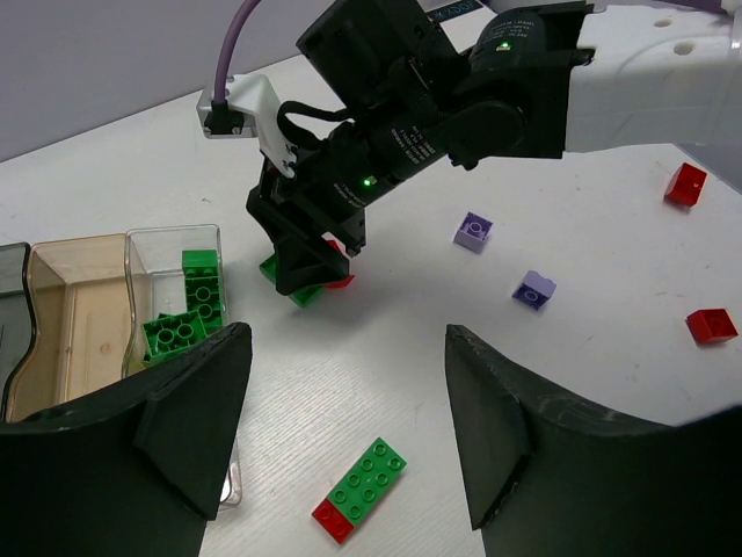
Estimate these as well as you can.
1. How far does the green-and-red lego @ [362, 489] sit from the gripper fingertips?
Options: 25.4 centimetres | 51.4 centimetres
25.4 centimetres
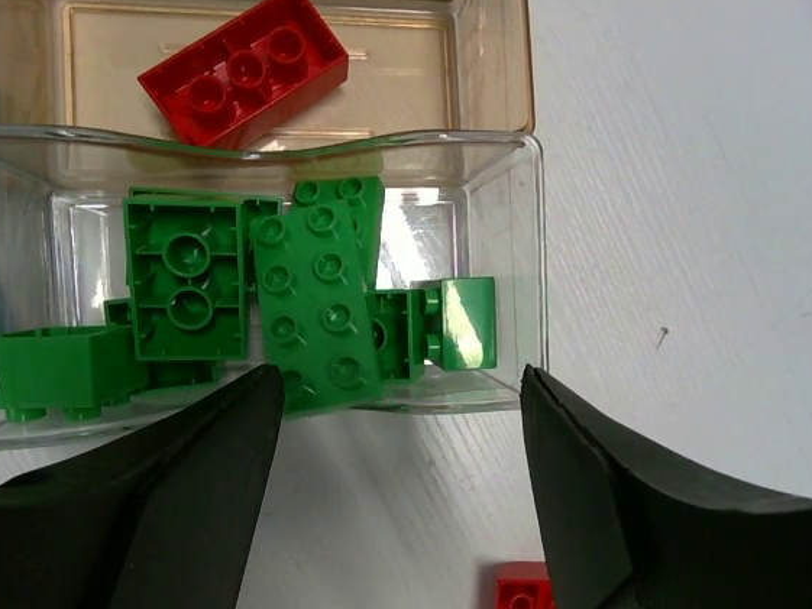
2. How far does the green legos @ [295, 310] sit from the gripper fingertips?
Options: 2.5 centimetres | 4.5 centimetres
4.5 centimetres
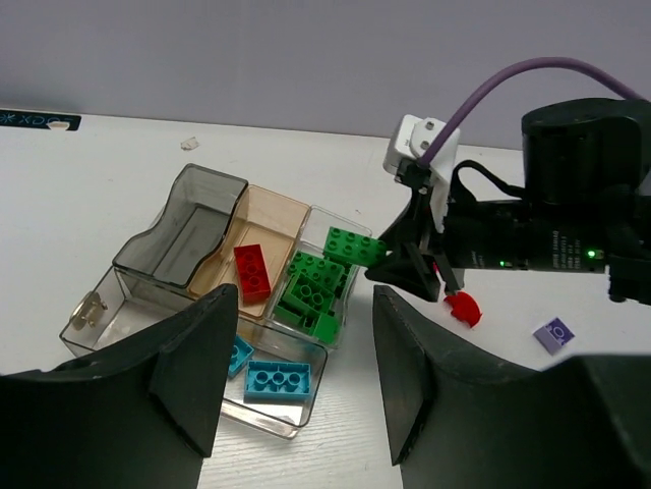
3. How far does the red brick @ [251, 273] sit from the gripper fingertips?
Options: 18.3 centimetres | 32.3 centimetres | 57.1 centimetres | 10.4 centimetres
32.3 centimetres
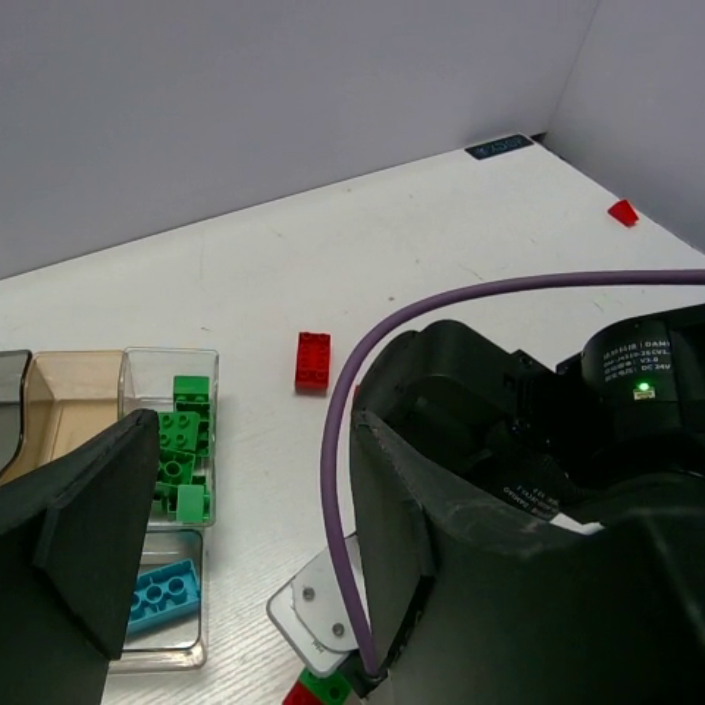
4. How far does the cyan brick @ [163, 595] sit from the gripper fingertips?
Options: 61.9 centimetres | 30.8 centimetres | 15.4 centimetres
30.8 centimetres
